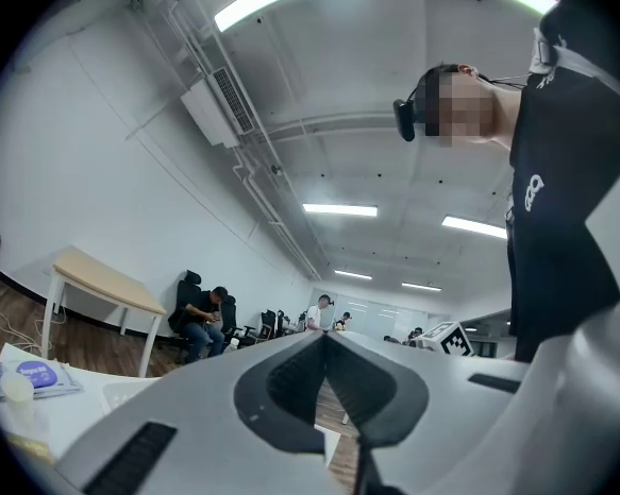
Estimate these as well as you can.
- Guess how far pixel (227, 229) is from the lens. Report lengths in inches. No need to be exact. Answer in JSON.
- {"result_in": 111}
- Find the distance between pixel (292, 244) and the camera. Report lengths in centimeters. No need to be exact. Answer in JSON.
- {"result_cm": 409}
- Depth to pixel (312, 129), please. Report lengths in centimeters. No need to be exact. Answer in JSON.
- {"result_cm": 208}
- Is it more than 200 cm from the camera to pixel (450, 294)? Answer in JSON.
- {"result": true}
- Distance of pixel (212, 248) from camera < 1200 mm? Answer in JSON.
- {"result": false}
